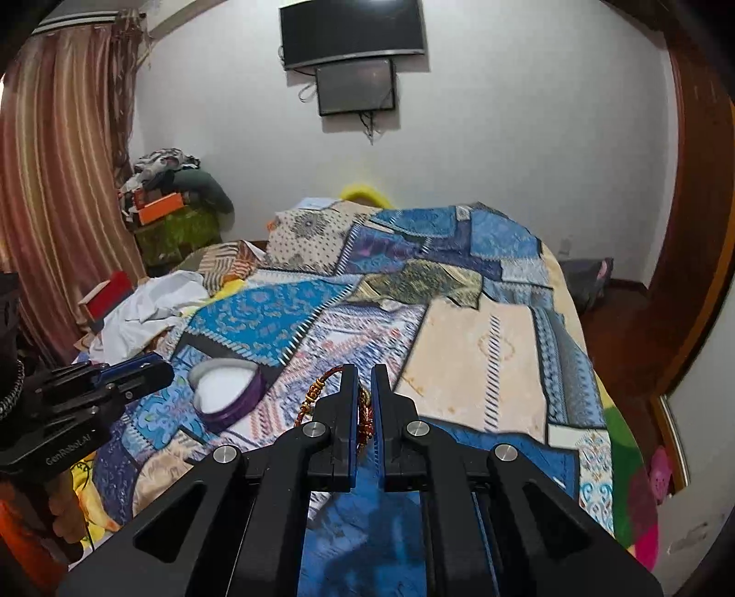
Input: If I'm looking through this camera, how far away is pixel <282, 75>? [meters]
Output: 1.152 meters
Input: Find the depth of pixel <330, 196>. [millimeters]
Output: 1549 millimeters
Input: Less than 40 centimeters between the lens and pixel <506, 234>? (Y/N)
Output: N
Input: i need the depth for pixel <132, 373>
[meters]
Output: 0.133 meters
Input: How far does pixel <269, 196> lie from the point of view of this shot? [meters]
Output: 1.611 meters
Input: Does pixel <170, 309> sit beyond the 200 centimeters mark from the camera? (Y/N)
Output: N
